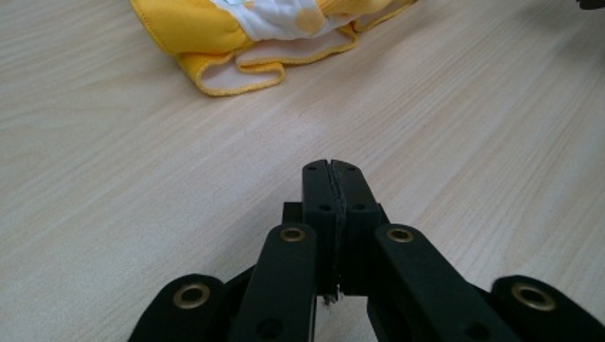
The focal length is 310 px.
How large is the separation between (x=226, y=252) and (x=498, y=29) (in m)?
0.23

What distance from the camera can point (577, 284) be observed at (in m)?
0.13

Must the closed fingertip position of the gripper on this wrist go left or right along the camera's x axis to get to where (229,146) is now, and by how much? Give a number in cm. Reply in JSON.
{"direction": "left", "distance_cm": 4.3}

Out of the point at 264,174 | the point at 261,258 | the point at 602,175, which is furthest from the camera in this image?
the point at 602,175

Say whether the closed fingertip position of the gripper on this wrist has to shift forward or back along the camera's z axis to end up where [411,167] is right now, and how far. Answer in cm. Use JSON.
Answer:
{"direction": "forward", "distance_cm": 3.4}

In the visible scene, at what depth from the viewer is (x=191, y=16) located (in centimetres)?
13.2

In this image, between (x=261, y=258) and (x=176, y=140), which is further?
(x=176, y=140)

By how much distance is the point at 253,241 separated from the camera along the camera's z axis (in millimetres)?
122

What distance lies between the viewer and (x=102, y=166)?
13.0cm

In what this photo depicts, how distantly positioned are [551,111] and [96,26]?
264mm

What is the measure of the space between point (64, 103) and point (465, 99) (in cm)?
20.7

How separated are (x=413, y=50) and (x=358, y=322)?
0.528 ft

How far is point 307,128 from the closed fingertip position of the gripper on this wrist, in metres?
0.05

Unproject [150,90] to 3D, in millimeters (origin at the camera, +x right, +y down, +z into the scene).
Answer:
(-75, -40, 153)

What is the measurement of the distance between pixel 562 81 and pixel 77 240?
10.76 inches

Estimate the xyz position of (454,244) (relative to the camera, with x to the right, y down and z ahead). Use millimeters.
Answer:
(64, 31, 131)

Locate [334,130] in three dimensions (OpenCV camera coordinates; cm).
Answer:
(1.6, -2.0, 15.4)

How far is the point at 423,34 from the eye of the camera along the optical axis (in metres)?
0.20

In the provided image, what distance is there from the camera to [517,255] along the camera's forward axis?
0.13 meters

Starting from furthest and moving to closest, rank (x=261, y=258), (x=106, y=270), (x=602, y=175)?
(x=602, y=175) > (x=106, y=270) > (x=261, y=258)

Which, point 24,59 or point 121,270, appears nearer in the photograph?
point 121,270

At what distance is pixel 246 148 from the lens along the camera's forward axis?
14.2cm

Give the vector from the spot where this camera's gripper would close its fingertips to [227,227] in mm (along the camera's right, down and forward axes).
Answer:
(-39, 15, 10)

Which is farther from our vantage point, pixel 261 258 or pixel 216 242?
pixel 216 242

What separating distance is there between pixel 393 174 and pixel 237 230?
2.94 inches

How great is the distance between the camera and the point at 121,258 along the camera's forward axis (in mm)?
113

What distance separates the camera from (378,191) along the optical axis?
0.14 meters
